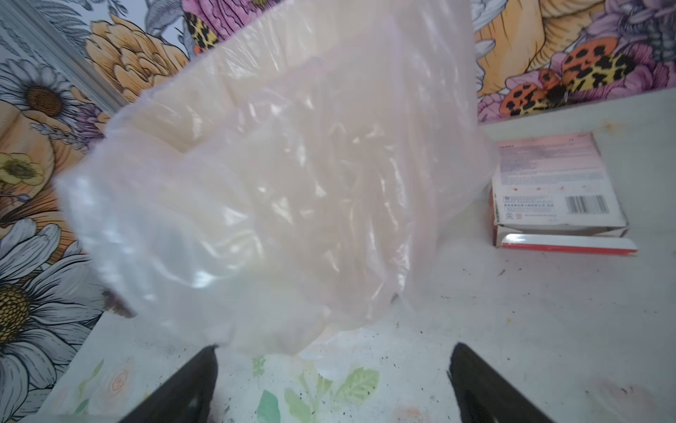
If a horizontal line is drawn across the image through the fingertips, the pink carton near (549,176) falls above it.
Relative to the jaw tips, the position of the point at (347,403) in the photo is lower.
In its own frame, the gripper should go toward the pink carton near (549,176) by 246 mm to the right and 10 mm up.
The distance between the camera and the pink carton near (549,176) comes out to 270 mm.
